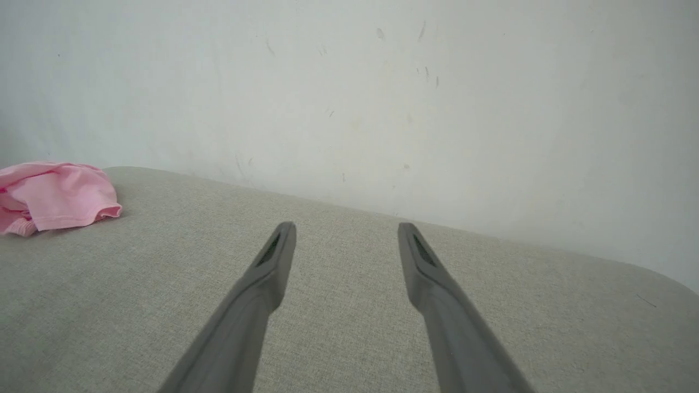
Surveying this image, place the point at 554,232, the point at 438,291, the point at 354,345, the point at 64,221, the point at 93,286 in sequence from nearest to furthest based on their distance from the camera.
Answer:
the point at 438,291
the point at 354,345
the point at 93,286
the point at 64,221
the point at 554,232

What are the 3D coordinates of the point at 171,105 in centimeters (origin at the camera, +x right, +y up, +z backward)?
(-41.4, 21.3, -62.9)

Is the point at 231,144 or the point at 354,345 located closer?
the point at 354,345

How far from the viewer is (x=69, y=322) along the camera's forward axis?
9.18 inches

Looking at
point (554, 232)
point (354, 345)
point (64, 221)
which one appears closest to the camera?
point (354, 345)

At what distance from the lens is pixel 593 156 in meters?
0.407

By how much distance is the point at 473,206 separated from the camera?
1.682 feet

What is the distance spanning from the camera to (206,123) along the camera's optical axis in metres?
0.621

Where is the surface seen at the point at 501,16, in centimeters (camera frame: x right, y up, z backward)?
(21.1, 24.7, -36.1)

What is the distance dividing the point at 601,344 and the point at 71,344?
0.483m

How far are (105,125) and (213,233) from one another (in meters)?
0.689

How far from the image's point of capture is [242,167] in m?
0.652

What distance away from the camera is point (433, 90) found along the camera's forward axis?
43.5cm

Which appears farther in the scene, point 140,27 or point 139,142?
point 139,142

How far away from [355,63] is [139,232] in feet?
1.336

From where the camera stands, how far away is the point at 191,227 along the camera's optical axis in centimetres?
36.4

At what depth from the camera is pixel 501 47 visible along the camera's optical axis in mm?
378

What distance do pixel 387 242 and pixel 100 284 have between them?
32.5cm

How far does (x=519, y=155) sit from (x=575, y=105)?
3.97 inches

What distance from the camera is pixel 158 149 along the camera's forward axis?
28.33 inches

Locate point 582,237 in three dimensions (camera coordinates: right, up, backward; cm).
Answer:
(42.4, -7.5, -47.4)

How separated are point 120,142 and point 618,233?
1.181 metres
